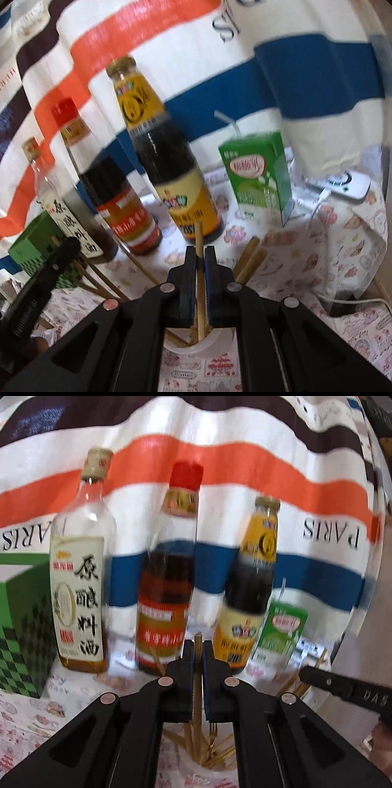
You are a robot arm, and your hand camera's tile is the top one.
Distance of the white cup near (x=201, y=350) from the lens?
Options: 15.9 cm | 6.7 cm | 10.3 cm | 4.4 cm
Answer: 15.9 cm
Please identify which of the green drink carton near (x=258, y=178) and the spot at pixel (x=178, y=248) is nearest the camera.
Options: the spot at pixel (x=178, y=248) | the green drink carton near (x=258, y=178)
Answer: the green drink carton near (x=258, y=178)
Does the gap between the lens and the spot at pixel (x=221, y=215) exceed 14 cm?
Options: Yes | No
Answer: Yes
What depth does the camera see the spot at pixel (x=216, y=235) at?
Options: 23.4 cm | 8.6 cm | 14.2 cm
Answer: 23.4 cm
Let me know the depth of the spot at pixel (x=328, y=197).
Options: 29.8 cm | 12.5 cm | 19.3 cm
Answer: 19.3 cm
